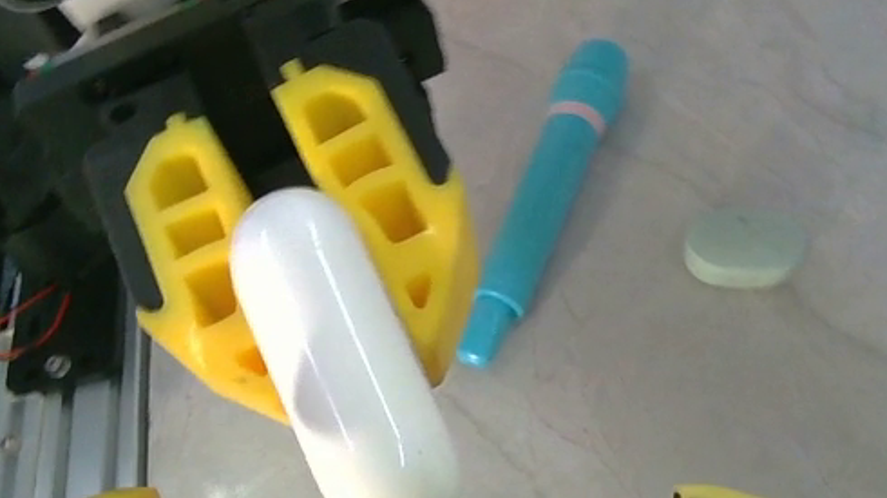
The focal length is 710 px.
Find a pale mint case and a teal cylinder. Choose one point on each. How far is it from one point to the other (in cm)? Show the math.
Pale mint case: pixel (744, 249), depth: about 37.6 cm
Teal cylinder: pixel (549, 201), depth: about 41.1 cm
Difference across the image: about 10.1 cm
Depth difference = 41.1 - 37.6 = 3.5 cm
Total distance = sqrt(difference across the image^2 + depth difference^2) = sqrt(10.1^2 + 3.5^2) = 10.7 cm
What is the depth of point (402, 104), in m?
0.139
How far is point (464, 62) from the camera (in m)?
0.531
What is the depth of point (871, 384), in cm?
35.1
